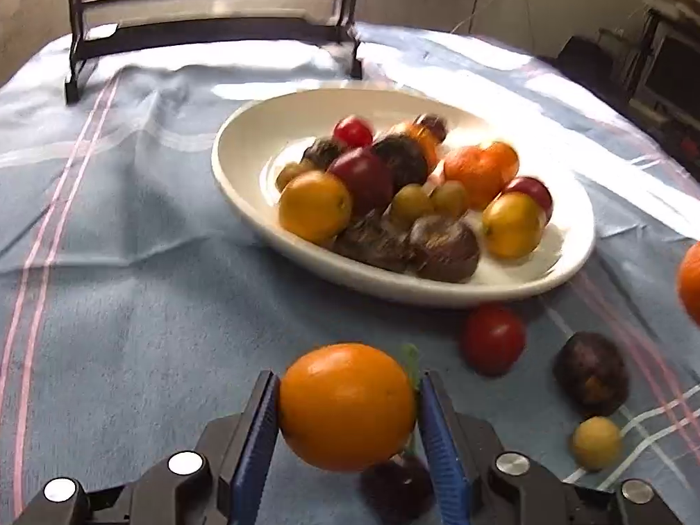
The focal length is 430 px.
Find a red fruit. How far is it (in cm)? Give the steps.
Position in the image: (493, 340)
Endpoints: (476, 372), (507, 308)
Span in pixels = √((507 - 476)² + (372 - 308)²) = 71 px
Real span ≈ 3.2 cm
Distance = focal length × real span / span in pixels = 430 × 3.2 / 71 = 19.4 cm
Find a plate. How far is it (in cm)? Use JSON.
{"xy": [242, 156], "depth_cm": 26.7}
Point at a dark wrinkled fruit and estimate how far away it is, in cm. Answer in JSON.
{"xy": [590, 373], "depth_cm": 16.8}
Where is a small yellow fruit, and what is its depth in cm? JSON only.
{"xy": [597, 442], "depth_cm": 15.0}
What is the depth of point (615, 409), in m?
0.172
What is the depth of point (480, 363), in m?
0.184
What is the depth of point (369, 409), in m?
0.106
